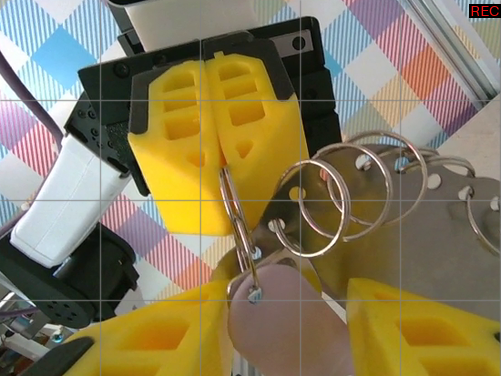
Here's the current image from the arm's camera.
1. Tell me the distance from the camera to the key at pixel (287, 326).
8.5 cm.
